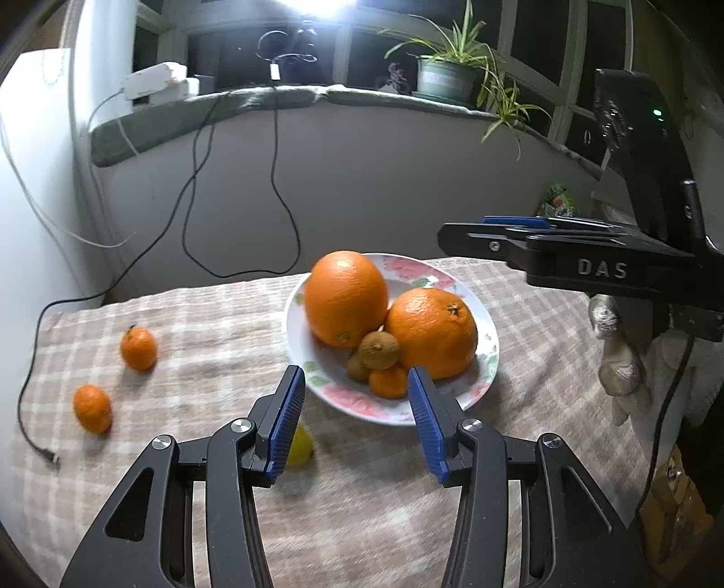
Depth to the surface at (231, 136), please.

0.374 meters

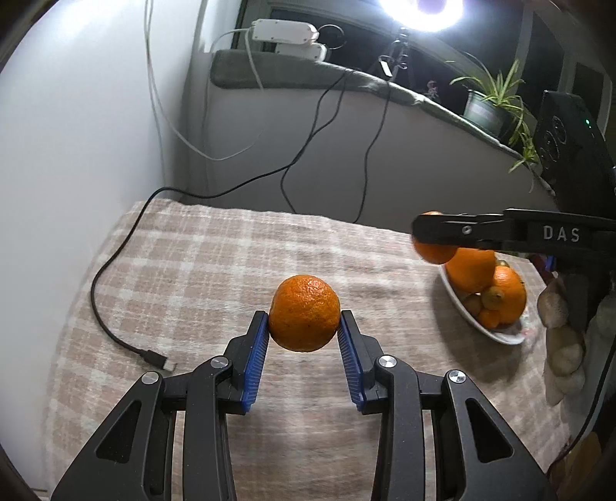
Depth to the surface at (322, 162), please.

0.500 meters

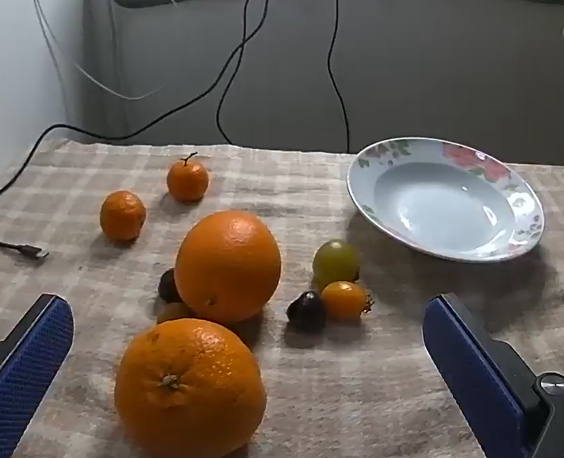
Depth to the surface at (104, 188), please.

0.375 meters

